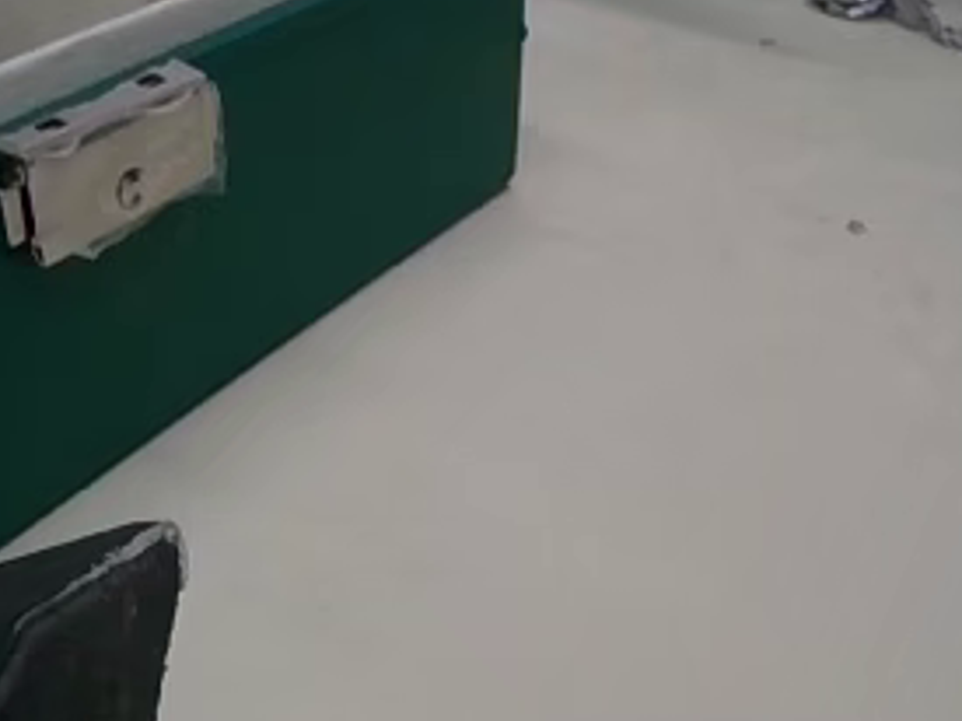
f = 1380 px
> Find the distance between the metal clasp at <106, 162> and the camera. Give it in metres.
I'd say 0.178 metres.
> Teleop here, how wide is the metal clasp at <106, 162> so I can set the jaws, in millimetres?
Best guess: 18 millimetres.
